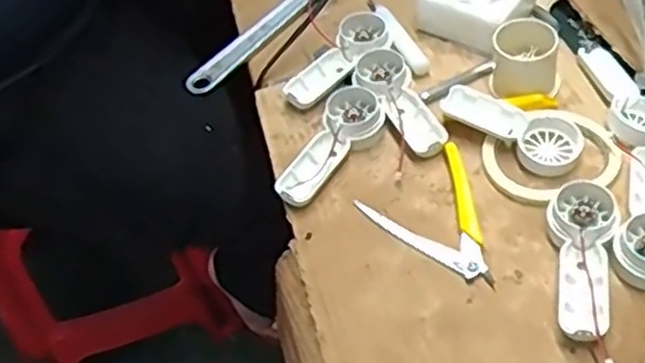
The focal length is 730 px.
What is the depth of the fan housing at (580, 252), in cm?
48.1
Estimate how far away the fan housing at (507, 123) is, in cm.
56.7
